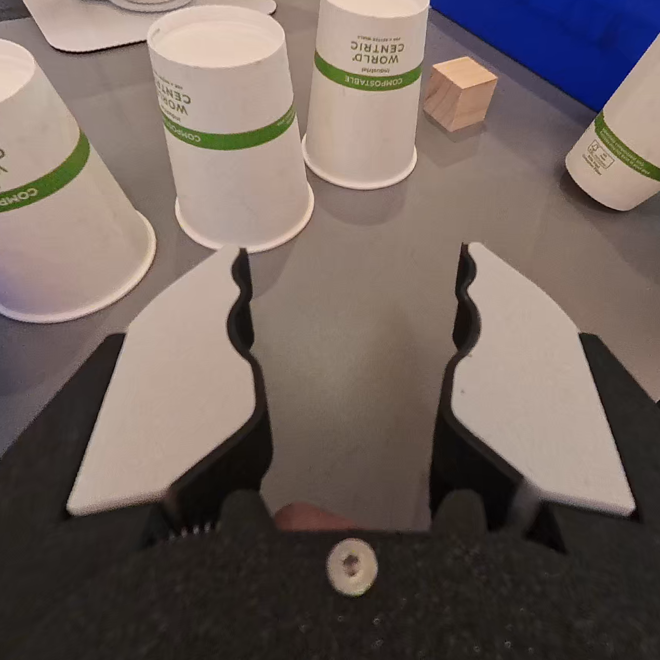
Please report the distance between the lens and the bare wooden cube located at [459, 93]. In cm, please. Answer: 29.6 cm
Please tell me the depth of the spot at [268, 531] as seen from the camera. In cm, please. Answer: 5.7 cm
Is the spot at [77, 181] more remote from the camera than the spot at [289, 229]? (Y/N) Answer: N
Compute the depth of the spot at [570, 427] in camera coordinates. In cm, please. Answer: 7.0 cm
Which is the more distant of the spot at [391, 317] and the spot at [628, 421]? Answer: The spot at [391, 317]
